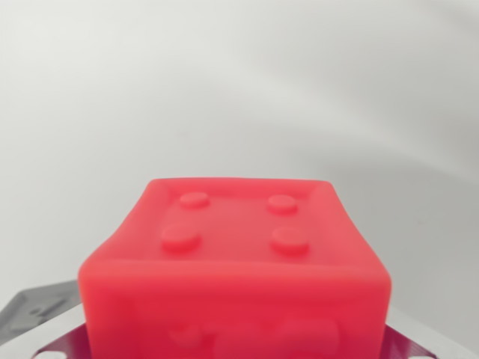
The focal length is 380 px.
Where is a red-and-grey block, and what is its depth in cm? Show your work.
Location: (220, 268)
Opposite edges: (81, 268), (384, 268)
Apparent size = 384 − 81 = 303 px
Physical size ≈ 5.5 cm
Distance = focal length × physical size / apparent size = 380 × 5.5 / 303 = 6.9 cm
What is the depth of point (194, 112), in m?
0.204
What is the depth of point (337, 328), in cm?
7.1
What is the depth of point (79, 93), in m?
0.202
